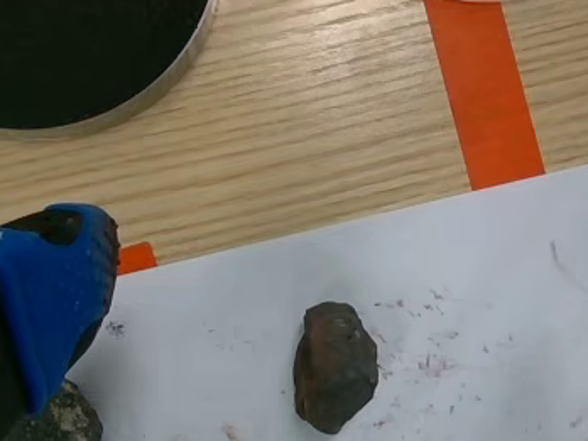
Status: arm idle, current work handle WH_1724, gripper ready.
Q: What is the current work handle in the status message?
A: The current work handle is WH_1724.
Q: What's the z-distance of the spot at pixel [39, 381] from the camera?
A: 9.3 centimetres.
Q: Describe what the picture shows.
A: A dark reddish-brown rock sits on a smudged white sheet over a wooden surface with orange strips, with part of a blue and black gripper and another rock at the left.
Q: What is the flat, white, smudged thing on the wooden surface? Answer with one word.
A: Paper
Q: Determine whether the dark rock seen at [335, 364] is positioned at a distance of less than 30 centimetres from the camera. Answer yes or no.
A: Yes.
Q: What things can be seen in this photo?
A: Two rocks, white paper, orange strips, a dark round object, a blue and black gripper part, a wooden surface
